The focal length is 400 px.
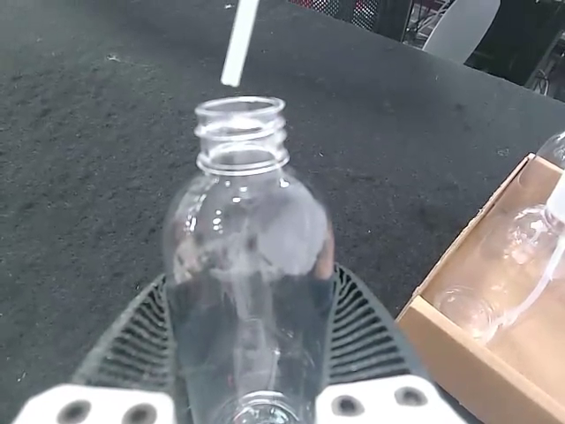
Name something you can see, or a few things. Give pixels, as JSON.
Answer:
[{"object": "clear uncapped bottle", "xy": [247, 238]}]

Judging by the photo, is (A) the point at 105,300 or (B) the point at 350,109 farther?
(B) the point at 350,109

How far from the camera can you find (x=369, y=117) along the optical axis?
1.163ft

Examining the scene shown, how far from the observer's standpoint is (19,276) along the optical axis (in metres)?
0.25

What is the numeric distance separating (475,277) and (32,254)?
0.939 ft

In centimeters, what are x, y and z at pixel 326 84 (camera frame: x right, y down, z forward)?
(4.6, -11.6, 37.9)

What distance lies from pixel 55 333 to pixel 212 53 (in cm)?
28.2

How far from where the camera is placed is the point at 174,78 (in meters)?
0.36

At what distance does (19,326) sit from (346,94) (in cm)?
30.7

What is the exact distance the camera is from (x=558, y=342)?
23.5 centimetres

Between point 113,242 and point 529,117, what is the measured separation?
0.36 m

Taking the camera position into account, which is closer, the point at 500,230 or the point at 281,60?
the point at 500,230

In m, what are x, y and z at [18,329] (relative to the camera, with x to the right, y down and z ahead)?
(-0.149, 0.071, 0.230)

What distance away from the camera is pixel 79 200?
0.930ft

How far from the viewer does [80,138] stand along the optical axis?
31.9 cm

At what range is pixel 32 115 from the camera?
13.11 inches

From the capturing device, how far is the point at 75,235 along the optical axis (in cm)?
26.7

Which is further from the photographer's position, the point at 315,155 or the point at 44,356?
the point at 315,155
